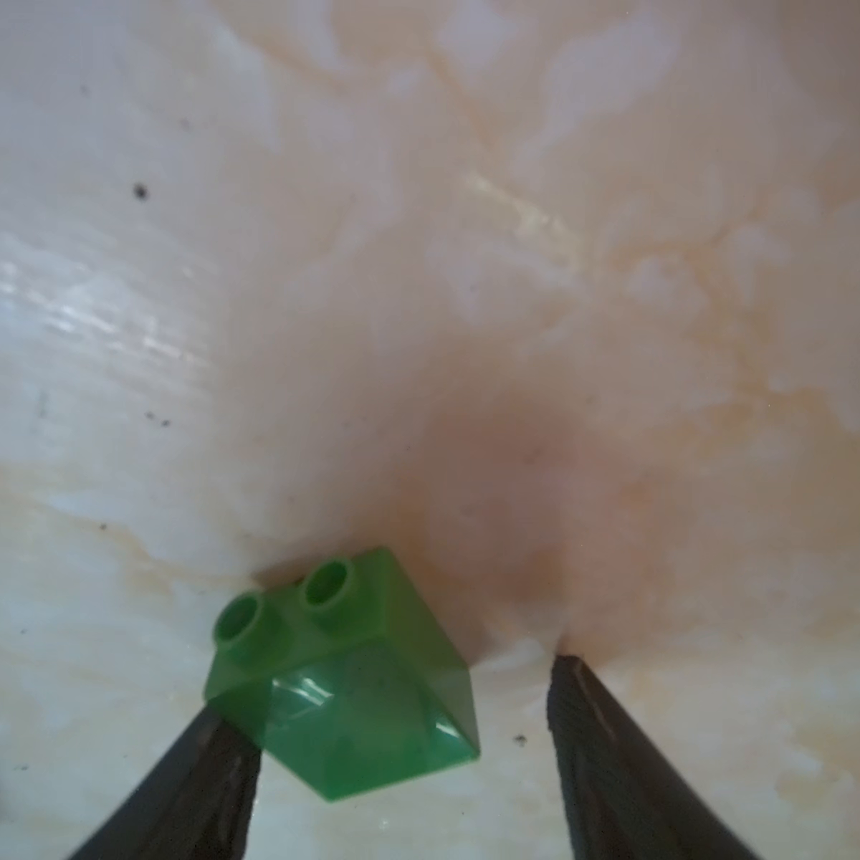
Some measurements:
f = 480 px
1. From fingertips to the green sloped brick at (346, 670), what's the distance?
Distance is 1.2 inches.
